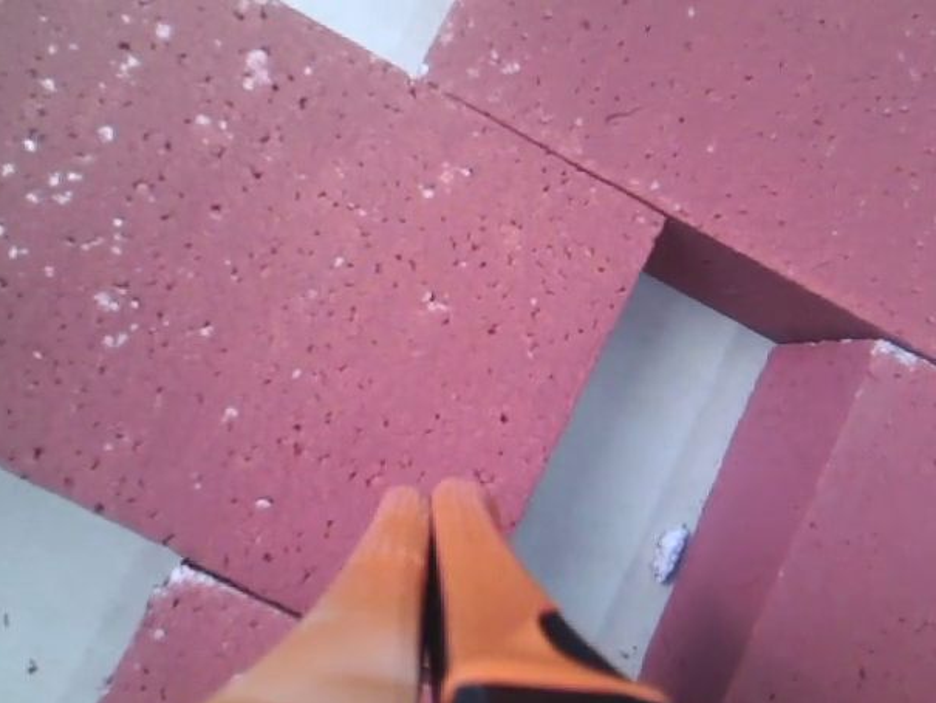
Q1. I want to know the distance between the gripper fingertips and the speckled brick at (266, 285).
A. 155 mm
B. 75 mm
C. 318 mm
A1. B

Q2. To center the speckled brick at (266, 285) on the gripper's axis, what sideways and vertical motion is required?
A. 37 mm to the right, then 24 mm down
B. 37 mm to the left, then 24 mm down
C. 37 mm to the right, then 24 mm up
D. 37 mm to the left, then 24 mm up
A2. D

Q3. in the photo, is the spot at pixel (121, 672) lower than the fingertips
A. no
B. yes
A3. B

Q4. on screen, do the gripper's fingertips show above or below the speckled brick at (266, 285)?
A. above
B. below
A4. B

